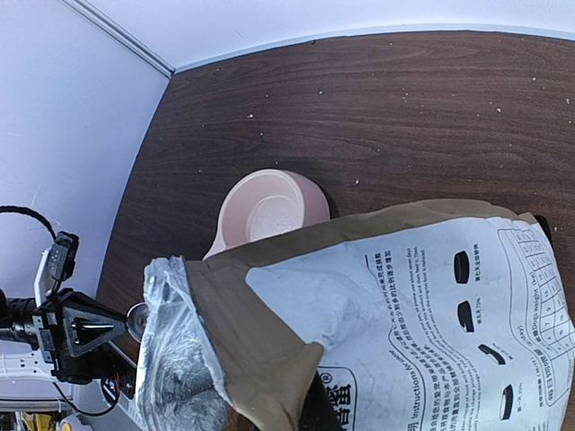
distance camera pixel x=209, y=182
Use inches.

Around 21.2 in.

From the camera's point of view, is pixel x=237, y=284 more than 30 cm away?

Nope.

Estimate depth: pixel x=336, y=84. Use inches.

I'd estimate 18.4 in.

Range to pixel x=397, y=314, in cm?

Estimated at 12.1 cm.

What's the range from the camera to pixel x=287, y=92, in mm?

Approximately 515 mm.

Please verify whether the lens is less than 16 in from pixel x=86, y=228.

Nope.

